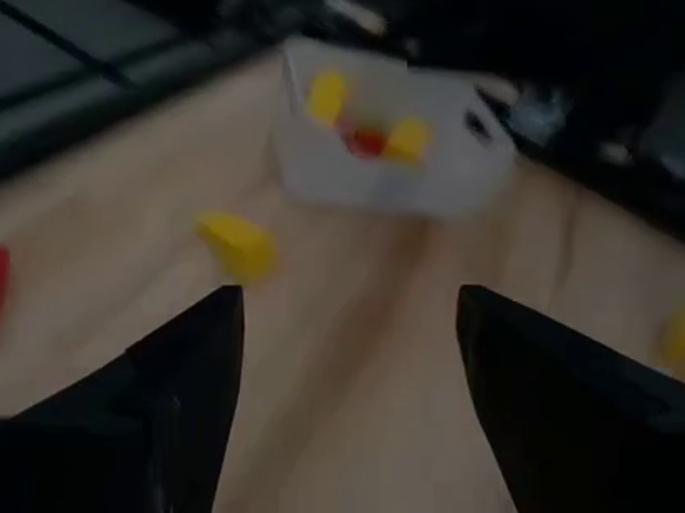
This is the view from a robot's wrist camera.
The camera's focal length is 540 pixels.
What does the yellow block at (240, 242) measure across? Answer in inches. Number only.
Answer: 1.3
